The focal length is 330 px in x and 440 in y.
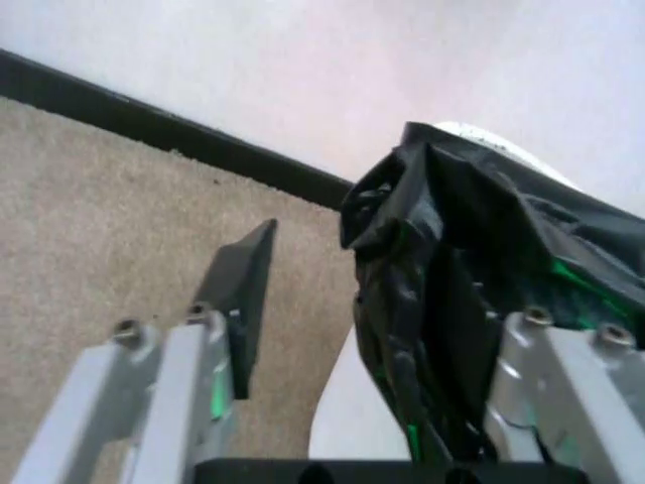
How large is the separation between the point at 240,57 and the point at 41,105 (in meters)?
0.303

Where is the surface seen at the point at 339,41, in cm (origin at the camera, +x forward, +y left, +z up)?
(47.1, -2.7, 22.0)

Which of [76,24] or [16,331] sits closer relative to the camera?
[16,331]

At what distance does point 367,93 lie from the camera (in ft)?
1.680

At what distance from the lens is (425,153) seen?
128mm

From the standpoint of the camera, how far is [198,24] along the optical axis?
0.448 m

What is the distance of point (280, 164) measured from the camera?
0.563 meters

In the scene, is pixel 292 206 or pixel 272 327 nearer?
pixel 272 327

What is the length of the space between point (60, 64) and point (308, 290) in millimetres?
434

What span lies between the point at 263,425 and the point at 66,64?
1.547 ft

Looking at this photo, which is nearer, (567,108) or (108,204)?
(108,204)

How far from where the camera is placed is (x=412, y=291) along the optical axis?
11.4cm

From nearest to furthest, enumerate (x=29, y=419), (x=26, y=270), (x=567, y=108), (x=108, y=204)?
(x=29, y=419)
(x=26, y=270)
(x=108, y=204)
(x=567, y=108)

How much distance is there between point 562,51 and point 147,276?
641 mm

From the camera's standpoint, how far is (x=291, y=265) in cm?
50.5

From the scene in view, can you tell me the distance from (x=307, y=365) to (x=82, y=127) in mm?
436

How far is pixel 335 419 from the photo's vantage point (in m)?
0.324

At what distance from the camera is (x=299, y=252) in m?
0.526

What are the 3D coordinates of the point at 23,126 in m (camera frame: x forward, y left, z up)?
(0.455, 0.419, 0.125)

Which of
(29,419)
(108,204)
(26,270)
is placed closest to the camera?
(29,419)

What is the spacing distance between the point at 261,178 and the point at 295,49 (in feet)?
0.572

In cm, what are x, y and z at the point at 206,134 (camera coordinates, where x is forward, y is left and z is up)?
(52.7, 18.6, 13.4)

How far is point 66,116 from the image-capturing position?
0.492m
